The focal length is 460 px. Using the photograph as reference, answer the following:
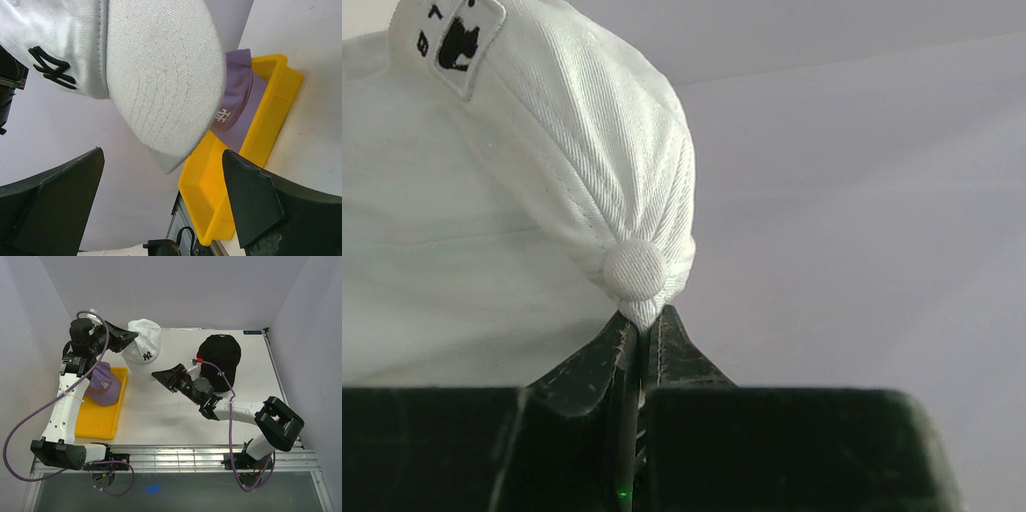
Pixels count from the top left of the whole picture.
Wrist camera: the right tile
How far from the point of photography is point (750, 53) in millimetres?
833

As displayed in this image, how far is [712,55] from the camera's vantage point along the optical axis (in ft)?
2.777

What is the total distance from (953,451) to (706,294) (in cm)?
48.8

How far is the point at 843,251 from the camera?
822 mm

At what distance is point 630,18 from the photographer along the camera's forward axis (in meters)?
0.740

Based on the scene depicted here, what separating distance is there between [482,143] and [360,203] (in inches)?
2.77

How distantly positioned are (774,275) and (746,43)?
42.0cm

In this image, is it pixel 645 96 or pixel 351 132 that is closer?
pixel 645 96

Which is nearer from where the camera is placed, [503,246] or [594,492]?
[594,492]

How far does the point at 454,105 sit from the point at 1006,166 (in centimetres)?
83.9

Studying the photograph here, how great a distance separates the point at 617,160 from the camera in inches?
5.01

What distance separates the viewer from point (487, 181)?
0.157 m

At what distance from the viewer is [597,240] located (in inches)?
4.82

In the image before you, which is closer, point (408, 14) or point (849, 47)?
point (408, 14)

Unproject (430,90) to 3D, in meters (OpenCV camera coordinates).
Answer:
(-0.087, -0.057, 0.153)

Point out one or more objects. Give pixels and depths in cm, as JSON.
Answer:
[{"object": "white hat", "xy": [537, 154], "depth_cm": 12.6}]

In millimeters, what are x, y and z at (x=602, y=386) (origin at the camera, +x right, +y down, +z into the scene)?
(-14, 23, 78)

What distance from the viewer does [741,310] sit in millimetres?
883
